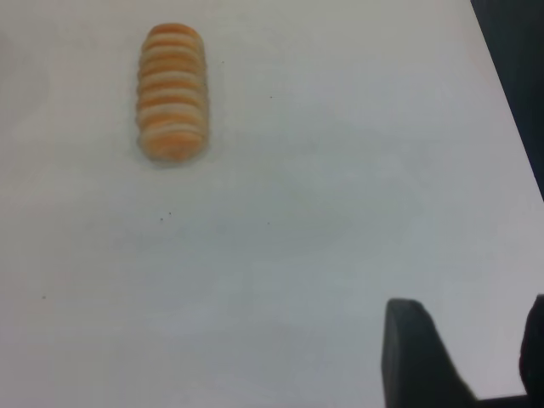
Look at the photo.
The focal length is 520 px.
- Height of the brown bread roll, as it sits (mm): 46
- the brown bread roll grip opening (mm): 62
